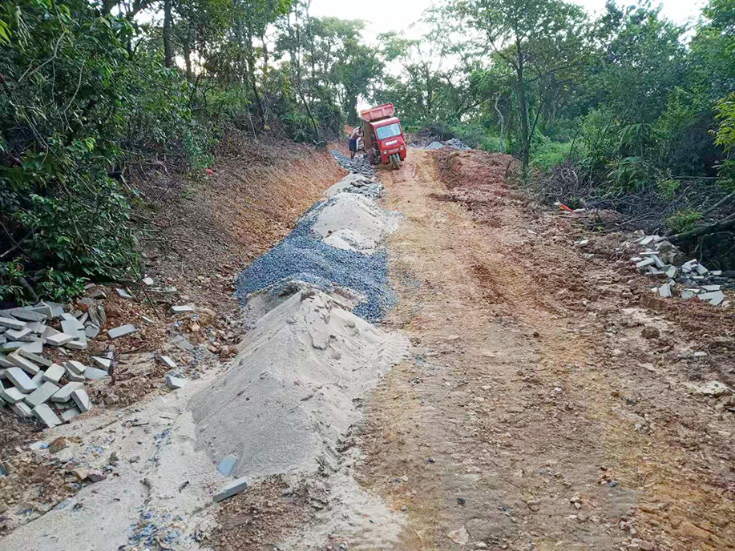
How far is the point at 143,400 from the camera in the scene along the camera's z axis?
461 cm

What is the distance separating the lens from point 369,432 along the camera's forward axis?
162 inches

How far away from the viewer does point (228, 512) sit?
3279mm

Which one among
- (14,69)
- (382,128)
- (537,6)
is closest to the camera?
(14,69)

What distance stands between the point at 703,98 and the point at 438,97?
86.7 feet

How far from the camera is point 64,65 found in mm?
4922

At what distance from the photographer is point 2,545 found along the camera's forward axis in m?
3.09

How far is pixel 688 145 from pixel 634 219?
3.30 meters

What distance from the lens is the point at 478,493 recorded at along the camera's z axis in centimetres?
340

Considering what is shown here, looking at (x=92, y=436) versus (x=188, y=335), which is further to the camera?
(x=188, y=335)

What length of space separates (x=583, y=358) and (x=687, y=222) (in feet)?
16.0

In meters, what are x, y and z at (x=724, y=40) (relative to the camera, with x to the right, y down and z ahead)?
(8.81, -5.80, 10.85)

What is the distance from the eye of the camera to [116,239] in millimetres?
5891

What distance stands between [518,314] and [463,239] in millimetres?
3698

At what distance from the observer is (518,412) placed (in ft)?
14.1

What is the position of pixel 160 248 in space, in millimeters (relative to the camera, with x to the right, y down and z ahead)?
(-3580, -465, 7621)

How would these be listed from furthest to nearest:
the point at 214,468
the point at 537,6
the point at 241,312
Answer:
the point at 537,6 → the point at 241,312 → the point at 214,468

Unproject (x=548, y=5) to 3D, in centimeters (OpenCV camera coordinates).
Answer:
(563, -841, 1368)

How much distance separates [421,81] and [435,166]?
1971cm

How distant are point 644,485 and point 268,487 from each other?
292 cm

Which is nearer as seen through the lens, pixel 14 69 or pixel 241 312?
pixel 14 69

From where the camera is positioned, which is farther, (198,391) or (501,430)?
(198,391)

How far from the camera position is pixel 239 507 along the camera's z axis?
331 cm
